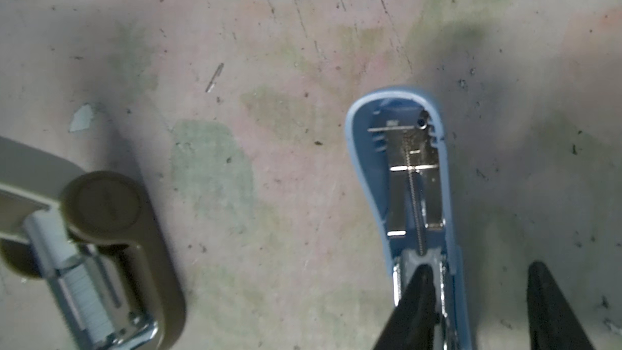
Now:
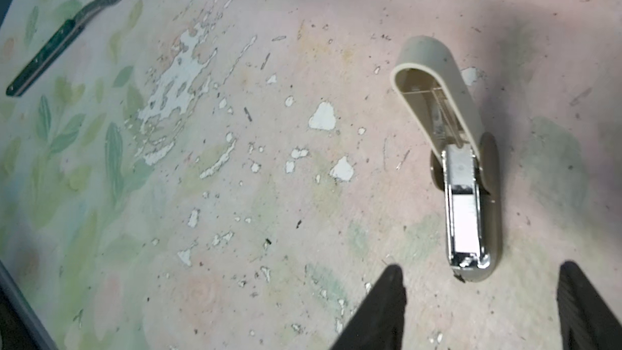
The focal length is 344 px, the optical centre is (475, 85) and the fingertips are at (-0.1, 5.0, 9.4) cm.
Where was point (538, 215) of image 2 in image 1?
[212, 233]
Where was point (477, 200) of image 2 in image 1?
[100, 264]
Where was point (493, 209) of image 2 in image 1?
[141, 261]
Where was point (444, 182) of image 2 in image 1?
[40, 265]
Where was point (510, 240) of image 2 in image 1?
[191, 282]
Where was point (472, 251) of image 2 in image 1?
[118, 330]
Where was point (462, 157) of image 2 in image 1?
[53, 223]
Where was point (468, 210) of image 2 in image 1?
[85, 285]
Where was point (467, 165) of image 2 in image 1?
[65, 229]
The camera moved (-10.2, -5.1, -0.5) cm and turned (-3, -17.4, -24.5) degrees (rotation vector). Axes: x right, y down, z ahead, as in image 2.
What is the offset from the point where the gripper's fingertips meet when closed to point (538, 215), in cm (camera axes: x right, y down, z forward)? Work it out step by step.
Match in image 1: (212, 233)
Lens distortion: small
With the camera's turn undone = (212, 233) rotated by (3, 17.4, 24.5) degrees = (324, 110)
Parallax in x = 324 - 538 = -214 px
Pixels from centre = 324 - 475 = -151 px
Depth = (focal length * move right - pixels from centre * move ahead) / parallax = (344 * (-10.2) - (-151) * (-0.5)) / (-214) = (-3508.8 - 75.5) / (-214) = -3584.3 / (-214) = 16.7 cm
Right of the camera: about 3.1 cm
Down from the camera: about 5.9 cm
Offset = (right, down, depth) - fingertips = (3.1, 5.9, 16.7) - (-0.1, 5.0, 9.4) = (3.2, 0.9, 7.3) cm
If I closed now, would that point be between the fingertips? no
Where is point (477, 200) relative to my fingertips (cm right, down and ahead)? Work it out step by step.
Match in image 1: (100, 264)
Lens distortion: small
With the camera's turn undone = (100, 264) rotated by (3, 17.4, 24.5) degrees = (253, 94)
Parallax in x = 253 - 477 = -224 px
Pixels from centre = 253 - 475 = -222 px
Depth = (focal length * move right - pixels from centre * move ahead) / parallax = (344 * (-10.2) - (-222) * (-0.5)) / (-224) = (-3508.8 - 111) / (-224) = -3619.8 / (-224) = 16.2 cm
Right of the camera: about 0.1 cm
Down from the camera: about 5.1 cm
Offset = (right, down, depth) - fingertips = (0.1, 5.1, 16.2) - (-0.1, 5.0, 9.4) = (0.2, 0.1, 6.8) cm
If I closed now, would that point be between the fingertips? no
